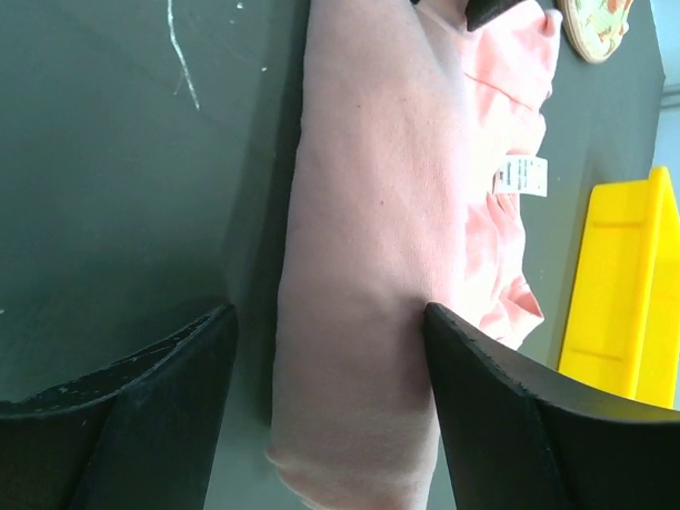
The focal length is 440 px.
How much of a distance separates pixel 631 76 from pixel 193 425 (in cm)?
65.5

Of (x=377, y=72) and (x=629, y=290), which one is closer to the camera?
(x=377, y=72)

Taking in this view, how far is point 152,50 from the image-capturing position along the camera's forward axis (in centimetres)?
12.9

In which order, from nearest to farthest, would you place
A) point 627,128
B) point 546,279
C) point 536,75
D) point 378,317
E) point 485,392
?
1. point 485,392
2. point 378,317
3. point 536,75
4. point 546,279
5. point 627,128

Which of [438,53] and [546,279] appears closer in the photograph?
[438,53]

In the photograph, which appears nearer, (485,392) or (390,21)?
(485,392)

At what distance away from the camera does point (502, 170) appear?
27.4 centimetres

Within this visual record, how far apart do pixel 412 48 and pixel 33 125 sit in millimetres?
118

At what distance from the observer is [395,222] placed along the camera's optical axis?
0.148 metres

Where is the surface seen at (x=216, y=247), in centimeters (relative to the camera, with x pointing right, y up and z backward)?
(-4.2, 0.3, -14.8)

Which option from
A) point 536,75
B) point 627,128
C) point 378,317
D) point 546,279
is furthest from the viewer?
point 627,128

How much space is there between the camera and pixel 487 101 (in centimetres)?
23.4

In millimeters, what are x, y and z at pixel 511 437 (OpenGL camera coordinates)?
(30, -32, -76)

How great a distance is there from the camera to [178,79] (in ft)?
0.444

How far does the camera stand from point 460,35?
0.581 ft

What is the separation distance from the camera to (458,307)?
0.162 m

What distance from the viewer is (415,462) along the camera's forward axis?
0.473 feet

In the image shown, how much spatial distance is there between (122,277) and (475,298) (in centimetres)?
16.5

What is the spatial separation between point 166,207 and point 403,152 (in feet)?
0.262

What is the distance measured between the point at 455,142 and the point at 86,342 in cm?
13.4

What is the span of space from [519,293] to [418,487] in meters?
0.186

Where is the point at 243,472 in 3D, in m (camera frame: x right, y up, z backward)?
(-0.036, -0.082, -0.162)

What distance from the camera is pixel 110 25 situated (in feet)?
0.395
